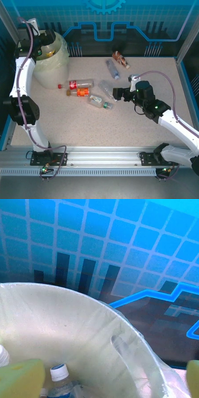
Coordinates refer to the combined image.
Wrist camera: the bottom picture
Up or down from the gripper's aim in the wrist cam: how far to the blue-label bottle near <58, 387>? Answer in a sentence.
In the tool frame, the up-or-down offset from the tool line to the blue-label bottle near <58, 387> is 19.2cm down.

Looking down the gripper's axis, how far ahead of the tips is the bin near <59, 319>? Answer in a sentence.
The forward distance from the fingertips along the gripper's axis to the bin near <59, 319> is 14.5cm.

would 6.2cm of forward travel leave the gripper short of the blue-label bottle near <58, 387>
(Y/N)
Y

